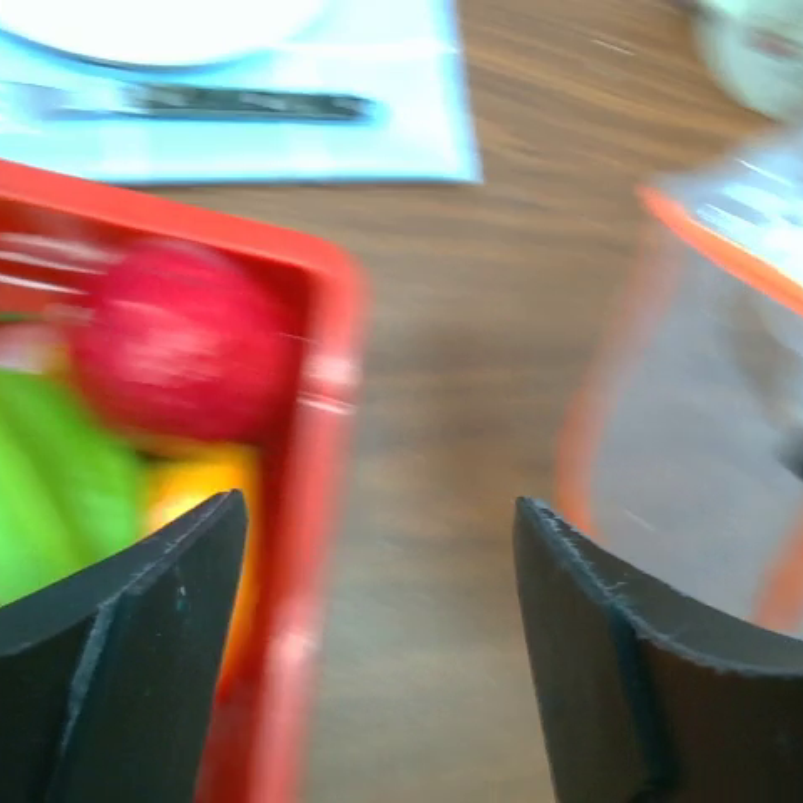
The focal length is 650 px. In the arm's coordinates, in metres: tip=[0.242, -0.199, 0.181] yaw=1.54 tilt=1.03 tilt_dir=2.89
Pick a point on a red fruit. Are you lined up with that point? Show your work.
Red fruit: at (186, 347)
Going straight down, the gripper lands at: (298, 509)
Error right in the image ≈ -0.042 m
Error up in the image ≈ 0.050 m
Image right, in the arm's axes = (cos(yaw), sin(yaw)) = (cos(1.54), sin(1.54)) = (0.031, 1.000)
Image up, in the arm's axes = (-sin(yaw), cos(yaw)) = (-1.000, 0.031)
Move = error right × image right + error up × image up = -0.042 × (0.031, 1.000) + 0.050 × (-1.000, 0.031) = (-0.051, -0.040) m
New position = tip + move = (0.242, -0.199) + (-0.051, -0.040) = (0.191, -0.239) m
Length of the move = √((-0.051)² + (-0.040)²) = 0.065 m
Lined up (within 0.02 m)? 0.065 ≥ 0.02, so no
